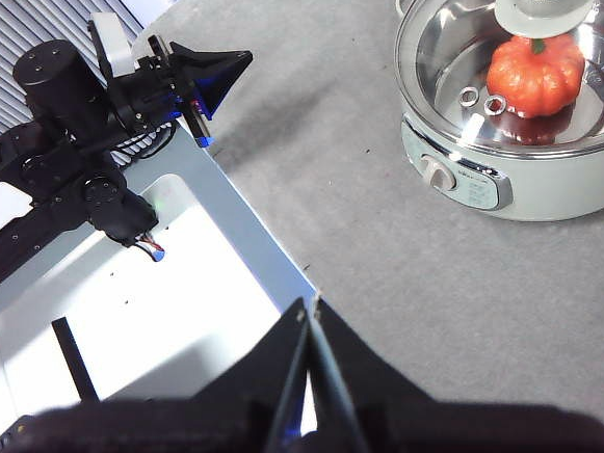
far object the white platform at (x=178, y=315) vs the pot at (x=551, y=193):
The white platform
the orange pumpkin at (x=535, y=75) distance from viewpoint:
40.4 centimeters
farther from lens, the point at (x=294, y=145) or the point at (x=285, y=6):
The point at (x=285, y=6)
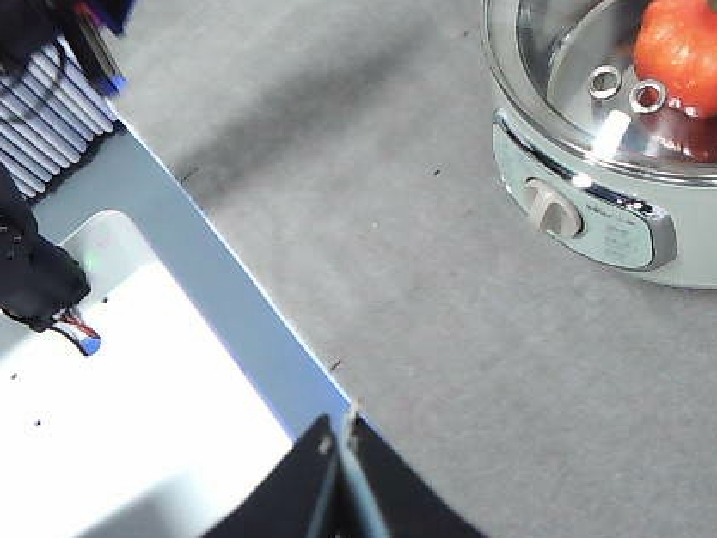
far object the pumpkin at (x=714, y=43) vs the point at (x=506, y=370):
The point at (x=506, y=370)
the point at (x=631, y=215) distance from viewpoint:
38.5 centimeters
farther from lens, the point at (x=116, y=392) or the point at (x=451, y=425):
The point at (x=116, y=392)
